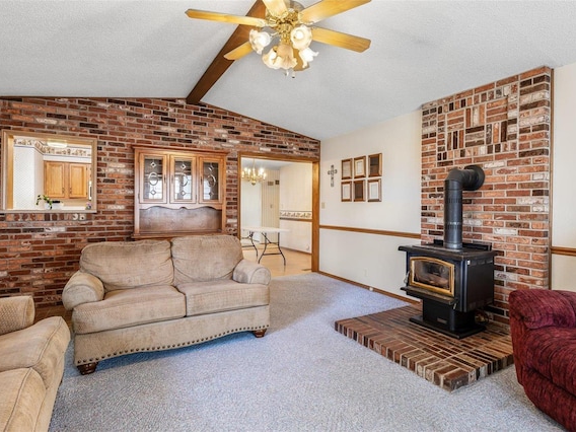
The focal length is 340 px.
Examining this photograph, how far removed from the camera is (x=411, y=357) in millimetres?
2475

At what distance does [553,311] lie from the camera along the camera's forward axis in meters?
1.93

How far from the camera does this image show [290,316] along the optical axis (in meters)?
3.61

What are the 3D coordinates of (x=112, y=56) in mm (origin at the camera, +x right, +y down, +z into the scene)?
(-1582, -1440, 3088)

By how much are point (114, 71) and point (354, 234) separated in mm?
3610

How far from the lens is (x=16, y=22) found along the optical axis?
238 cm

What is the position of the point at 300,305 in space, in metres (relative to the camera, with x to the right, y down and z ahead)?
(0.15, 1.06, 3.99)

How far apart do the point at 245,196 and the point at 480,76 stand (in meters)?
7.91

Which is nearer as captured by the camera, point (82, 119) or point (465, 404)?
point (465, 404)

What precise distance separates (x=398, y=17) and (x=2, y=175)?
4.30 m

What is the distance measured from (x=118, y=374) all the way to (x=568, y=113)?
4.01 m

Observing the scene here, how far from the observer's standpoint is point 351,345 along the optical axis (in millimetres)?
2861

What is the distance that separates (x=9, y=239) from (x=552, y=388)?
507 cm

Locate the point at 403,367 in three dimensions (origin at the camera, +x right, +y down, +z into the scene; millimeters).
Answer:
(853, 1120, 2471)

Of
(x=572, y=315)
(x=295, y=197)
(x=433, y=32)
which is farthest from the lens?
(x=295, y=197)

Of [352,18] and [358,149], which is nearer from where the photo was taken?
[352,18]

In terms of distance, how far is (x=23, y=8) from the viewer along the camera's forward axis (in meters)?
2.24

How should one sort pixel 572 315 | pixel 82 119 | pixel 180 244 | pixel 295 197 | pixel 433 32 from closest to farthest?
pixel 572 315
pixel 433 32
pixel 180 244
pixel 82 119
pixel 295 197

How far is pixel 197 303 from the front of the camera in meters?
2.80

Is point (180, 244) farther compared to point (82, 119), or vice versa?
point (82, 119)

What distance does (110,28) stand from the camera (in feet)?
8.55

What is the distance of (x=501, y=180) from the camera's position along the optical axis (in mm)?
3050

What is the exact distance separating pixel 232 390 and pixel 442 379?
4.50ft
